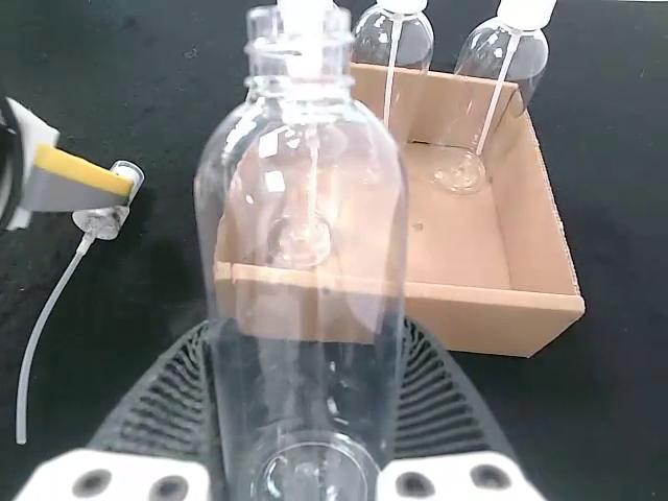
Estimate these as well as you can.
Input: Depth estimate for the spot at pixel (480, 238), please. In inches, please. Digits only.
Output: 9.6
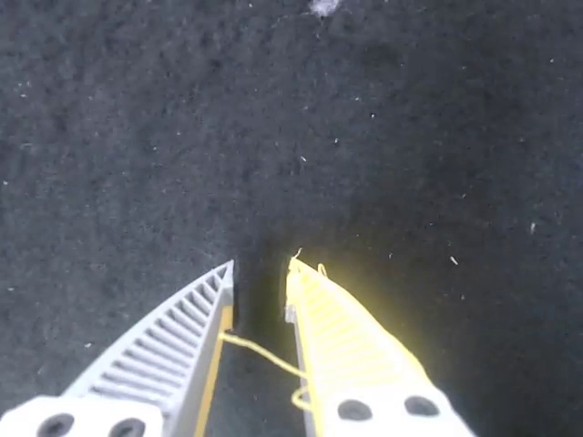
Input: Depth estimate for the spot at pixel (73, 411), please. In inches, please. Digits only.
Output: 2.7
